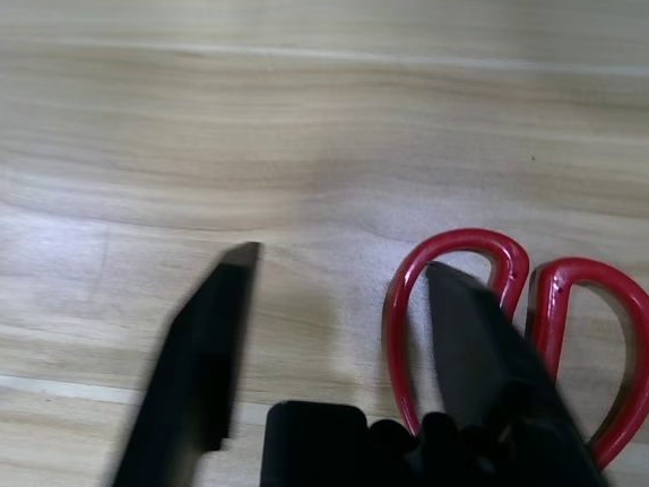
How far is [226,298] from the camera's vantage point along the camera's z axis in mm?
93

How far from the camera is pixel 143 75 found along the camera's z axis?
174 mm

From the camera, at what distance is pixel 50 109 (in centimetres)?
17.6

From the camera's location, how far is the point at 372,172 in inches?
6.24

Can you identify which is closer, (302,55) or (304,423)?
(304,423)

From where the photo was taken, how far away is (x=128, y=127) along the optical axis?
0.561 ft

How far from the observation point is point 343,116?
0.535 ft

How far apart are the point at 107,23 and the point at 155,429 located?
0.18 meters

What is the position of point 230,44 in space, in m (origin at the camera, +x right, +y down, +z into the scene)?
(-0.037, -0.078, 0.173)

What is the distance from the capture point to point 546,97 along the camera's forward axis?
15.8 cm

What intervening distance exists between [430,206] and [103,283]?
0.12 m

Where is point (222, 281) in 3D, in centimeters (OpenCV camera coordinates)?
(-2.3, 0.9, 9.8)

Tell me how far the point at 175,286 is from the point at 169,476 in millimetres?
107

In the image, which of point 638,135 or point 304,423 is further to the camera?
point 638,135

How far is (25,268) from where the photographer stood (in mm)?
165

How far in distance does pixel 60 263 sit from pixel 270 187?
84mm

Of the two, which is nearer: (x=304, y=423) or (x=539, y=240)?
(x=304, y=423)

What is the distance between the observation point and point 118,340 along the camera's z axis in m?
0.16

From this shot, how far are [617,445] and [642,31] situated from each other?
5.52 inches

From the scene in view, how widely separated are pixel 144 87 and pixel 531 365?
6.50 inches

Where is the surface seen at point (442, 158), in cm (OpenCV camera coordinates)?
(4.1, -3.0, 15.7)
